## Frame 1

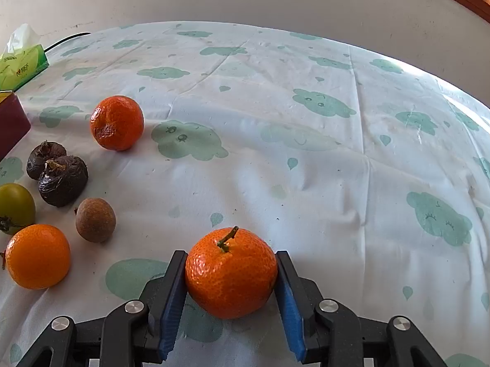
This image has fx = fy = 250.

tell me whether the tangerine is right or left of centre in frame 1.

Left

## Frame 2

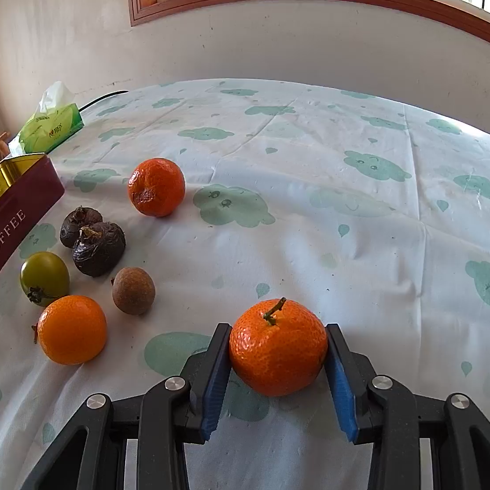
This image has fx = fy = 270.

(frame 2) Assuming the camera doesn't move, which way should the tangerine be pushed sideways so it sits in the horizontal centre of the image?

Right

